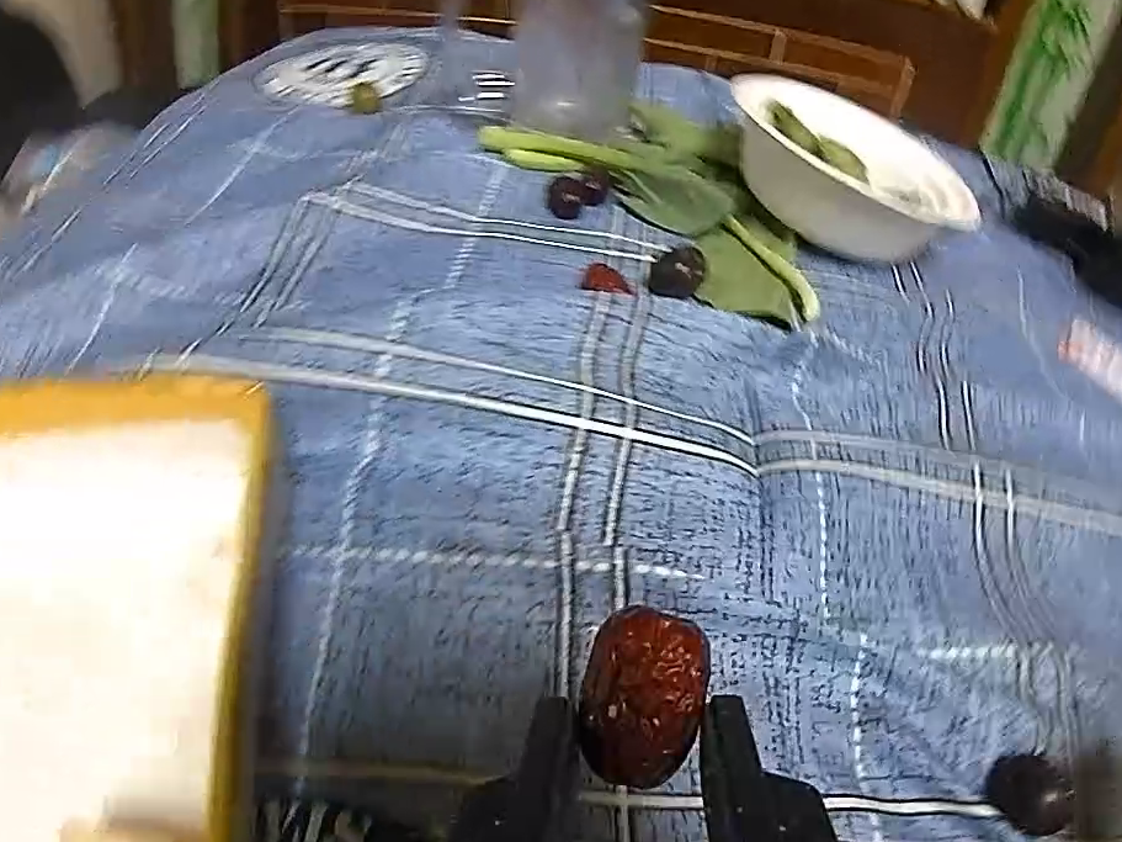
As for the yellow-rimmed tray and the red date, the farther away is the yellow-rimmed tray.
A grasp on the red date requires a jaw opening of about 20 mm.
Physically, the red date is about 29 mm in length.
From the lens, the blue checked tablecloth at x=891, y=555 is about 250 mm away.
